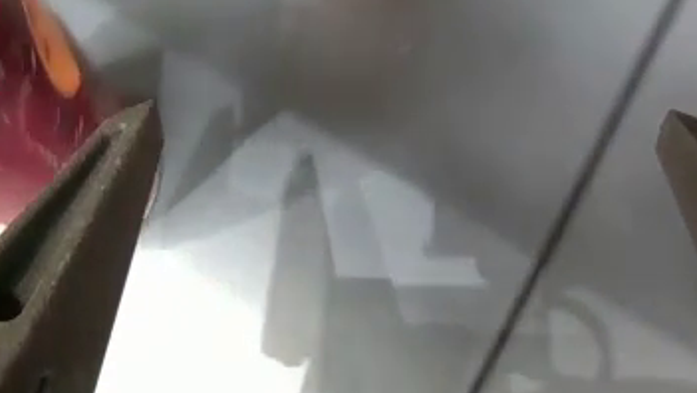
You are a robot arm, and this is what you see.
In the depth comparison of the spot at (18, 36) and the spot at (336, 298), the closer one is the spot at (18, 36).
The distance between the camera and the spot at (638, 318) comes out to 0.227 m.
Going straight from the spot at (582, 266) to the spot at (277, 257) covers 0.110 m.
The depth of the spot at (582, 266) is 0.232 m.
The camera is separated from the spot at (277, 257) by 0.232 m.
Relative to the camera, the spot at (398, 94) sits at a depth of 0.251 m.
